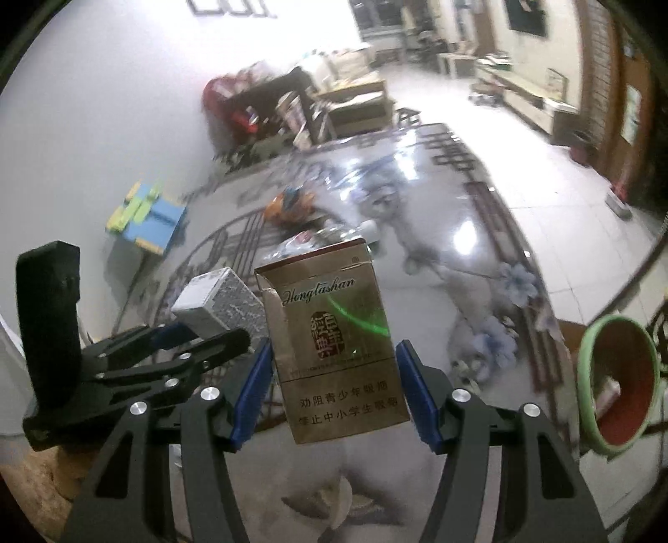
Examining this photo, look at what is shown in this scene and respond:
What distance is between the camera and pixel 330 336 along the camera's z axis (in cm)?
10.4

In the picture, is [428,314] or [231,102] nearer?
[428,314]

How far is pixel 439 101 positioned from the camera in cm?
235.9

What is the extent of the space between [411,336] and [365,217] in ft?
0.69

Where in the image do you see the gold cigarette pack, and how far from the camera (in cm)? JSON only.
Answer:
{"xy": [334, 346], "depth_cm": 10.3}

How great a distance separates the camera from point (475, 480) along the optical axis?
0.04m

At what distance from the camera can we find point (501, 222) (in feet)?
1.06

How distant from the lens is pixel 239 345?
6.04 inches

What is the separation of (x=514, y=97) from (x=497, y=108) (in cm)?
30.3

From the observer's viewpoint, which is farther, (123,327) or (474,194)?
(123,327)

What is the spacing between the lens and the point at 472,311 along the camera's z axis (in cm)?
27.0

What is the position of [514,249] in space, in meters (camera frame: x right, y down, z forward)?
(0.251, -0.045, 0.293)

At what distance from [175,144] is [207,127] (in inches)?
9.88

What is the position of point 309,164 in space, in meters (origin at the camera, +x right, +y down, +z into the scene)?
(-0.060, -0.281, 0.570)

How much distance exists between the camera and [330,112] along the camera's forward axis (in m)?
1.82

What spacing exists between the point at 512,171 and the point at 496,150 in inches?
12.35

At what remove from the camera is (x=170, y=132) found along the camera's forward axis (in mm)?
709

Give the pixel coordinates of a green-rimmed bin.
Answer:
[614, 380]

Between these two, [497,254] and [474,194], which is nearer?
[497,254]
